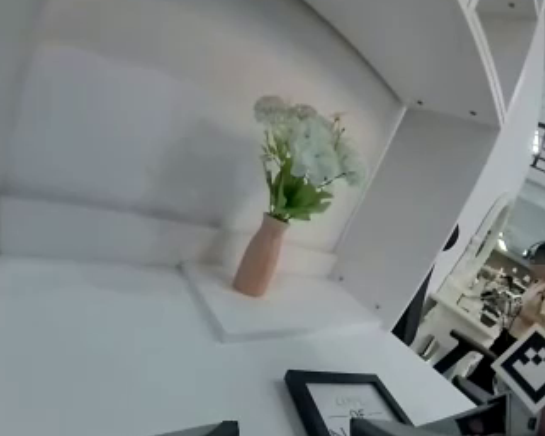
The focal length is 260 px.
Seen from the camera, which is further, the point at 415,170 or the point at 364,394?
the point at 415,170

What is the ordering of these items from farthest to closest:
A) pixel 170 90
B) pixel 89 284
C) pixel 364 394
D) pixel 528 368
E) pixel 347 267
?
pixel 347 267
pixel 170 90
pixel 89 284
pixel 364 394
pixel 528 368

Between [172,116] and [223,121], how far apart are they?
81 millimetres

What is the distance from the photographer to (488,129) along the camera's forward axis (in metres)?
0.446

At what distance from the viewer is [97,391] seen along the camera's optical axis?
16.2cm

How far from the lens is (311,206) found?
37.0cm

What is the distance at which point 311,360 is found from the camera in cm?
30.9

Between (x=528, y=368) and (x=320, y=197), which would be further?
(x=320, y=197)

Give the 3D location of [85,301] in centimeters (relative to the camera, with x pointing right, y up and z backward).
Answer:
(-22.8, -8.5, -26.7)

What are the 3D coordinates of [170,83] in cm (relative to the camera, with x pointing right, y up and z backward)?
(-14.7, 20.1, -37.2)

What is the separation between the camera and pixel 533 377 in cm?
12.9

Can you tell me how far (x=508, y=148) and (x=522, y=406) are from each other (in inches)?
63.55

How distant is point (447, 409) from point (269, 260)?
0.391m

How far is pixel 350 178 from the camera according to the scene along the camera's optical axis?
13.45 inches

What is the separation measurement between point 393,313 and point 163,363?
0.484 meters

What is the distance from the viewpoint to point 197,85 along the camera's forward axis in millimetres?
392

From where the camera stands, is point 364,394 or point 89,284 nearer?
point 364,394

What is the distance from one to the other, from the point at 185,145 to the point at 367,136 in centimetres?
40.3

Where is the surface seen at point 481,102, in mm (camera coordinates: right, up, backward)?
(374, 245, -402)

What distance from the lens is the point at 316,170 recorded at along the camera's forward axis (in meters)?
0.293

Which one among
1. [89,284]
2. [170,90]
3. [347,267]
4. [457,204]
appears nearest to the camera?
[89,284]

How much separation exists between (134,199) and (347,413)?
16.62 inches

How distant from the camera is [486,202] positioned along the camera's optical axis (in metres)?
1.266
